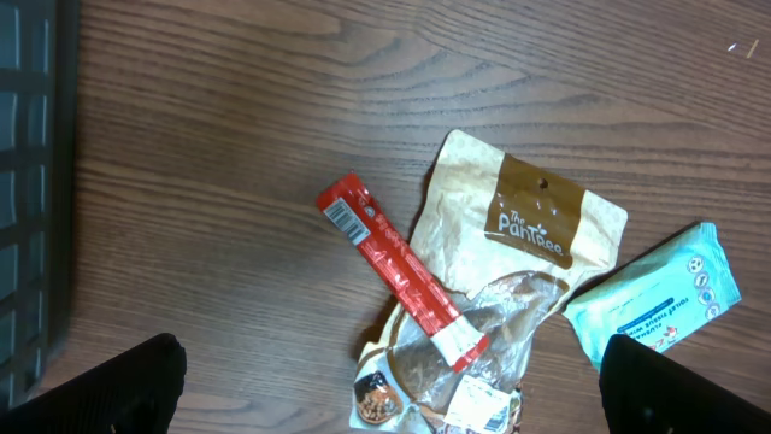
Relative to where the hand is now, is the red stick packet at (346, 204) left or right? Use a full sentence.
Relative to the end effector, the red stick packet falls on the left.
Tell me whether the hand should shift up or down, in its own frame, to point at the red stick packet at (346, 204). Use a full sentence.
In the gripper's frame, pointing straight at the red stick packet at (346, 204) requires the gripper to move down.
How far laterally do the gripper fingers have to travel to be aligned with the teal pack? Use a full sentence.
Seen from the wrist camera, the teal pack is offset from the fingertips by 21.7 cm right.
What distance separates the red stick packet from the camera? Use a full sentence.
The red stick packet appears at a camera distance of 26.4 cm.
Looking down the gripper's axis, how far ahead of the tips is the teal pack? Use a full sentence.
Projected onto the approach axis, the distance from the fingertips to the teal pack comes to 17.0 cm.
